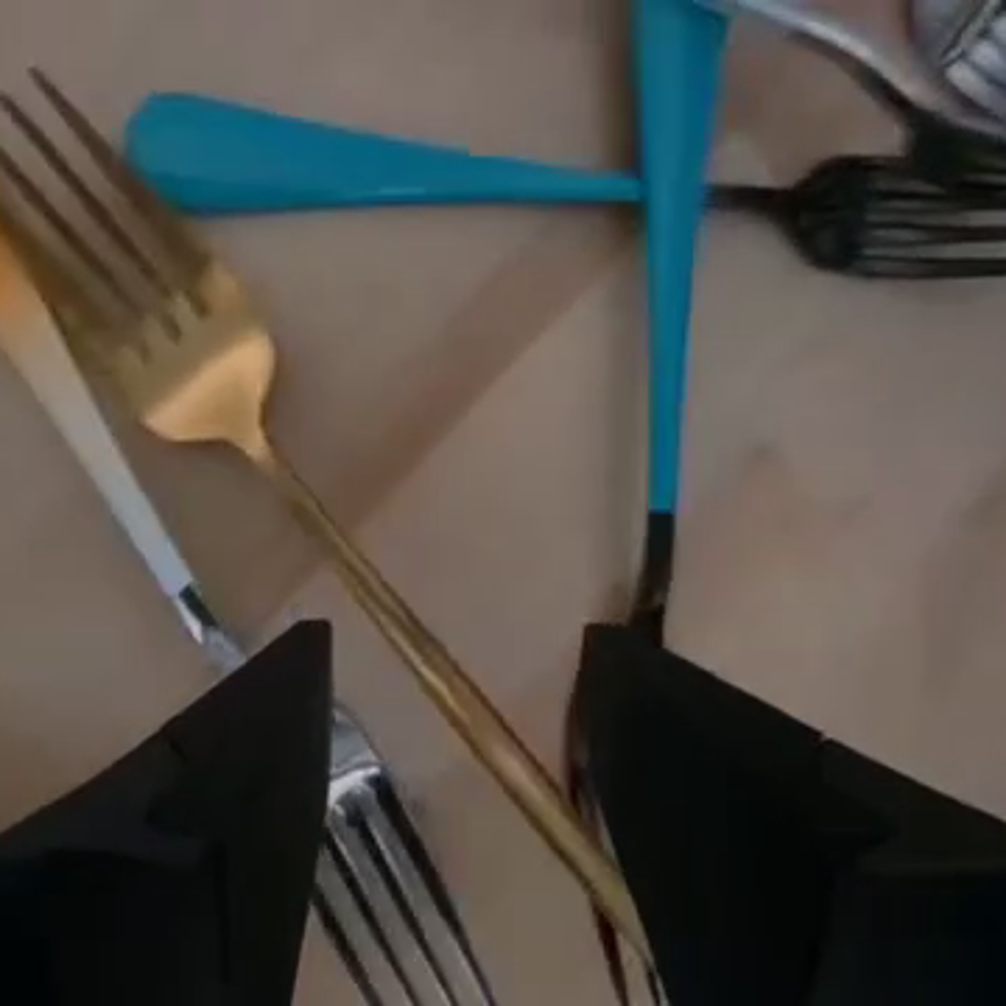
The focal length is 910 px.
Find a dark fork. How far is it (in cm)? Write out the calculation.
Pixel: (873, 222)
Edges: (905, 278), (922, 178)
Apparent span = √((922 - 905)² + (278 - 178)²) = 101 px
Real span ≈ 1.9 cm
Depth = focal length · real span / apparent span = 910 · 1.9 / 101 = 17.1 cm
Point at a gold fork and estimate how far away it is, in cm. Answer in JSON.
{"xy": [160, 322], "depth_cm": 15.3}
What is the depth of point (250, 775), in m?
0.067
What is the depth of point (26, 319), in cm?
14.9
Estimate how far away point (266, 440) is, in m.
0.158
